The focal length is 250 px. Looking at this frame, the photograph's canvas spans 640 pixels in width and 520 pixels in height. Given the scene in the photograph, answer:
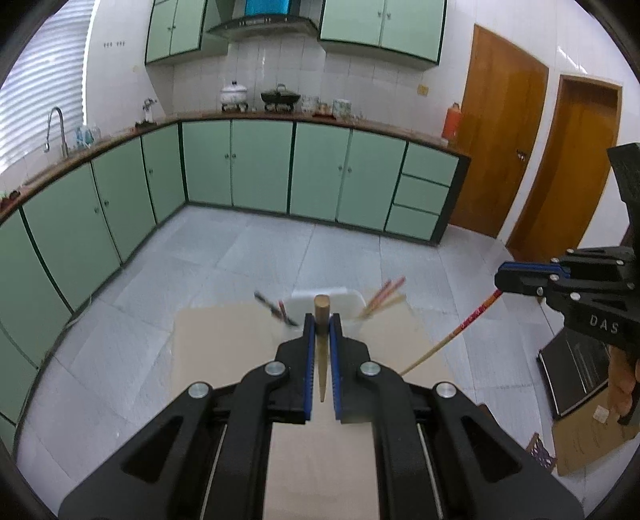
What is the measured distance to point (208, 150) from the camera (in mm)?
1583

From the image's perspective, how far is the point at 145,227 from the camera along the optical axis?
54.75 inches

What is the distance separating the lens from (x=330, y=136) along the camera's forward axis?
56.28 inches

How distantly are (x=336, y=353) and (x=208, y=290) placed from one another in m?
1.291

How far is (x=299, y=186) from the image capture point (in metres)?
1.686

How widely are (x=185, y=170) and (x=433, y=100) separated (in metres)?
2.136

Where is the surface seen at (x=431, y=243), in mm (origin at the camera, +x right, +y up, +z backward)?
(862, 148, -1798)

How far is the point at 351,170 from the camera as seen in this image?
1559 millimetres

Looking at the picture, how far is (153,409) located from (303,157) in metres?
1.645

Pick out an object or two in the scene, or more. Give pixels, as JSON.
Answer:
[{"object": "plain wooden chopstick", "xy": [321, 348]}]

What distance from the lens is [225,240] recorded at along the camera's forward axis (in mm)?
1581

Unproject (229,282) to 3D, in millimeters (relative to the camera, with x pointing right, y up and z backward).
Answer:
(-510, -112, -1292)

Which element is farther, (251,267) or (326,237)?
(326,237)

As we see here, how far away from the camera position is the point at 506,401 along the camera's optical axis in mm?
825

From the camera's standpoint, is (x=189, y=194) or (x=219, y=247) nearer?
(x=219, y=247)

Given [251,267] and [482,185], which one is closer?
[251,267]

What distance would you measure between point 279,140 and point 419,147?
0.920 meters

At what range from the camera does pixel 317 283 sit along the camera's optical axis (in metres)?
1.375
